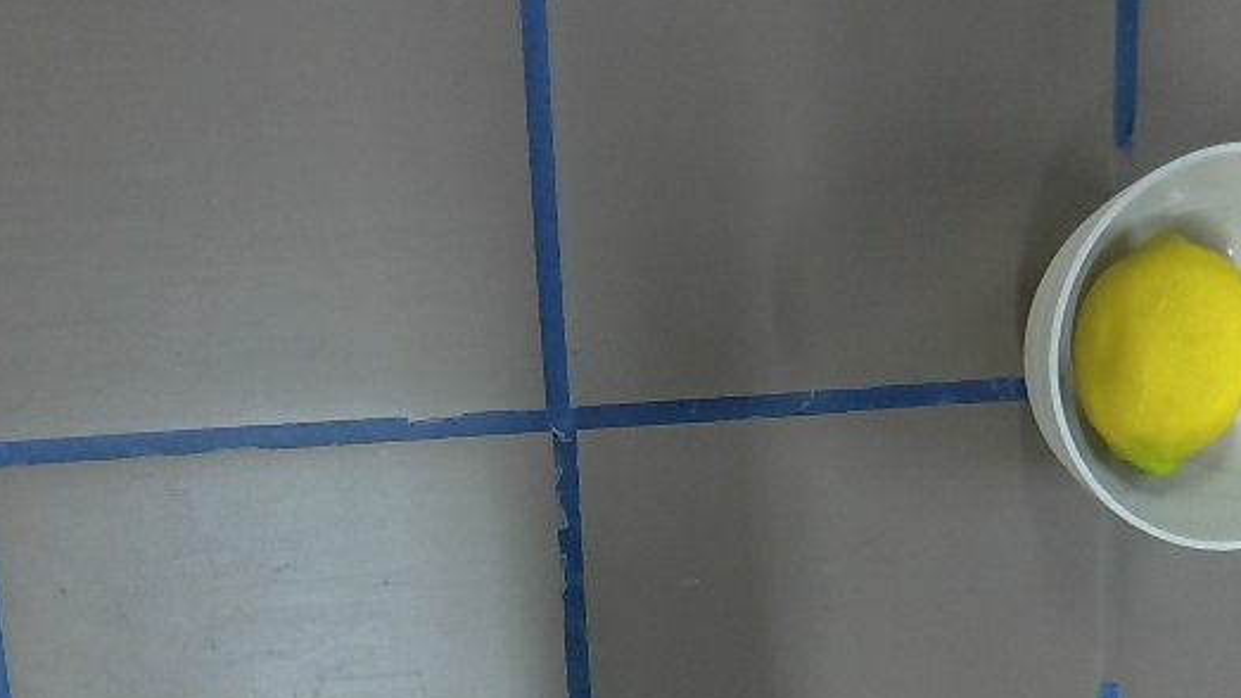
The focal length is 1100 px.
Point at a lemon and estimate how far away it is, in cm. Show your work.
Position in the image: (1166, 324)
Endpoints: (1106, 268), (1226, 428)
Size in the image = sqrt((1226 - 1106)^2 + (428 - 268)^2) = 200 px
Real size: about 7.6 cm
Distance = focal length * real size / size in the image = 1100 * 7.6 / 200 = 41.8 cm
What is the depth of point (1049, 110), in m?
0.453
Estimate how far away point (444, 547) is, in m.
0.460
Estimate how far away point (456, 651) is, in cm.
46.8
